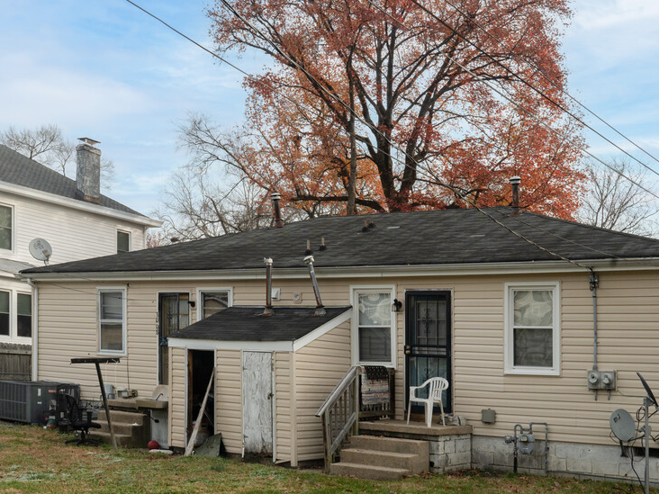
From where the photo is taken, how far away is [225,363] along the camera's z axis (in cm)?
1421

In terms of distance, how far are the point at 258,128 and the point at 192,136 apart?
7319 mm

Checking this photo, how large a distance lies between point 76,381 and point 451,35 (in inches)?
644

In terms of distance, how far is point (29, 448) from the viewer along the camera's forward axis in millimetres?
14408

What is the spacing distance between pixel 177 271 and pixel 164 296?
0.92 metres

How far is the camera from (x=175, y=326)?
17.2m

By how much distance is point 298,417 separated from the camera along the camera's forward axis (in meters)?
13.5

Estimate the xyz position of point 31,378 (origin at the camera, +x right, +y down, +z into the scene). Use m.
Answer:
(-6.79, 3.01, 19.69)

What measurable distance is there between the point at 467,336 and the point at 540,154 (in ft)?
48.9

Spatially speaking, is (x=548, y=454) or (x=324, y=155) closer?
(x=548, y=454)

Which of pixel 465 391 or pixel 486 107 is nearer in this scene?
pixel 465 391

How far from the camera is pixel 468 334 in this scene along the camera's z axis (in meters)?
14.0

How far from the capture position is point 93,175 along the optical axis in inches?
1193

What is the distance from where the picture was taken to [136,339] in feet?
57.6

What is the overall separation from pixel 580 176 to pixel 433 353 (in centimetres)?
1595

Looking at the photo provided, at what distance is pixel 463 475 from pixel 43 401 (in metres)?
9.66

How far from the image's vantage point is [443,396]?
557 inches

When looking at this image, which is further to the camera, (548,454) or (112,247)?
(112,247)

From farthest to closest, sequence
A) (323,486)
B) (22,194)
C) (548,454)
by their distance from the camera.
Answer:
(22,194) > (548,454) > (323,486)

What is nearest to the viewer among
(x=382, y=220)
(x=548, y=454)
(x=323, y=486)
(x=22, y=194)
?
(x=323, y=486)

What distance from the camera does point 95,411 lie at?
17.4 m

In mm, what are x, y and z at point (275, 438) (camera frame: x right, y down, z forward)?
(-865, 3065, 13528)

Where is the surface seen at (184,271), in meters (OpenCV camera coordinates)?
(-2.82, 0.47, 16.59)
